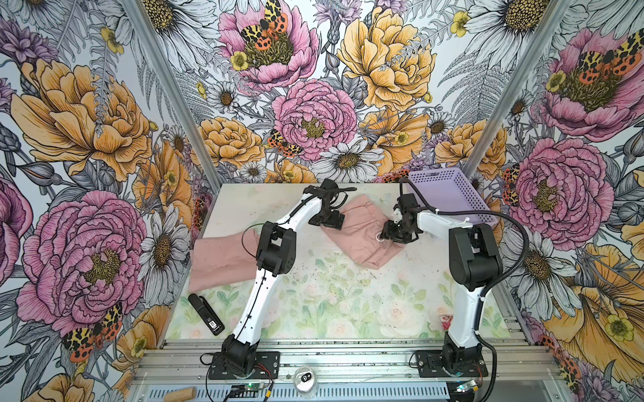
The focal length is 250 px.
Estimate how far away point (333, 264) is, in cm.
97.4
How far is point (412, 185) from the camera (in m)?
0.804
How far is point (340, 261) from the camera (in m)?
0.984
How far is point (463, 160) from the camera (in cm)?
118.2
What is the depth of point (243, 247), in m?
0.621
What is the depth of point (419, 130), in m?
1.046
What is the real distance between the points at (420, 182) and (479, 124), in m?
0.335
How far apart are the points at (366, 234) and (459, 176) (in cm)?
56.7
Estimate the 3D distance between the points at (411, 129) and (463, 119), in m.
0.207
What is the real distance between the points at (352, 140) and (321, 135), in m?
0.131
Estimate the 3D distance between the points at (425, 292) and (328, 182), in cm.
52.2
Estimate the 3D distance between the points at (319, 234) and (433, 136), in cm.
63.4
